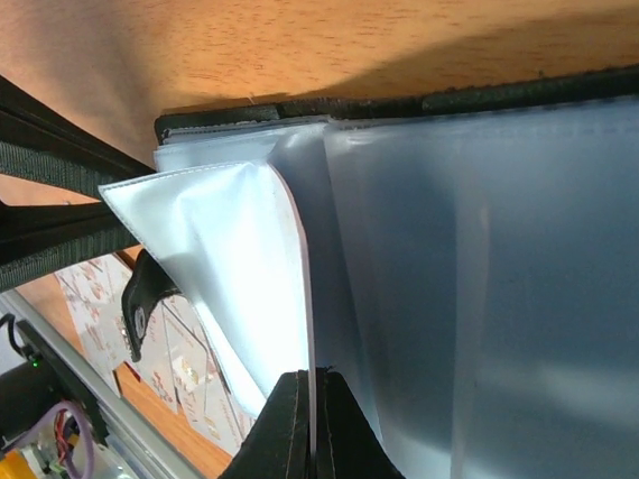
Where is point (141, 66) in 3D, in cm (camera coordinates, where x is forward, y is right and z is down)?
(13.2, -5.4, -5.3)

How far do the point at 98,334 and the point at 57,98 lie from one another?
6.48 inches

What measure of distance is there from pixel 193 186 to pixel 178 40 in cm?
3.9

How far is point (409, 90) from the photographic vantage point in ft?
0.252

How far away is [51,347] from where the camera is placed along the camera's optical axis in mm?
433

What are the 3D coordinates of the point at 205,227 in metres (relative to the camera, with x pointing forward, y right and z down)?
(0.119, -0.031, -0.003)

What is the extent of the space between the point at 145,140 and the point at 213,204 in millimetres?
54

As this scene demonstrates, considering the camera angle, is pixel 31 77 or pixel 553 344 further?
pixel 31 77

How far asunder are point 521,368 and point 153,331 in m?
0.175

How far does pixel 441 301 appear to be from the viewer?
8.4cm

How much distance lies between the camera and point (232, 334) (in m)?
0.133

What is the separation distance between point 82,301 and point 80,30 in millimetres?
189

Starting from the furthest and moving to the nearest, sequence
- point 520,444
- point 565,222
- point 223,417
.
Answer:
point 223,417, point 520,444, point 565,222

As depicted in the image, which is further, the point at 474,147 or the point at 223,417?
the point at 223,417

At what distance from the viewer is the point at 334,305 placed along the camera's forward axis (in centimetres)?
10.1

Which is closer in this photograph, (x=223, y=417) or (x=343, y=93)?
(x=343, y=93)

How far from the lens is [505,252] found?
71 millimetres

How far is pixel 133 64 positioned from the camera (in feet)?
0.442

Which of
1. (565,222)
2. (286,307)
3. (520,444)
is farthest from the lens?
(286,307)

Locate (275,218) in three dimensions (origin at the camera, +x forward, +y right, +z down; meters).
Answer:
(0.102, -0.010, -0.005)

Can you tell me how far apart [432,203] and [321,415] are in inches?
1.59

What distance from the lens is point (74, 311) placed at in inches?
12.21

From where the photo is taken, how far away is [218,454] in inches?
8.84
